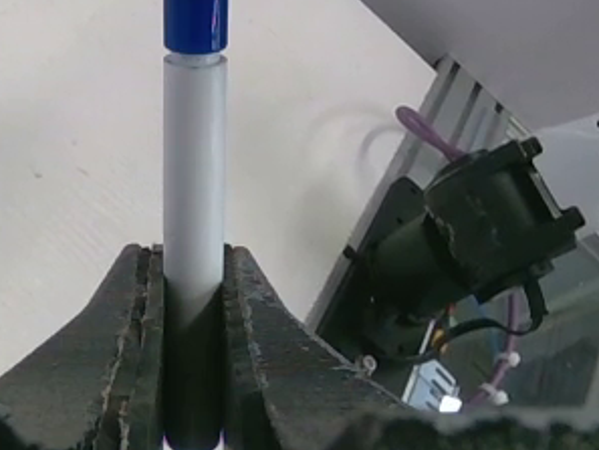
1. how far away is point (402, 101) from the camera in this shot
roughly 70.7 cm
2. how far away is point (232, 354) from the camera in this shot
roughly 9.6 cm
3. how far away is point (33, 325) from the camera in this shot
roughly 40.2 cm
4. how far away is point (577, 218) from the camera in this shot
roughly 46.7 cm
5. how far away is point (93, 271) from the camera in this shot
roughly 44.0 cm
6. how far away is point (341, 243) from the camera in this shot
roughly 57.7 cm
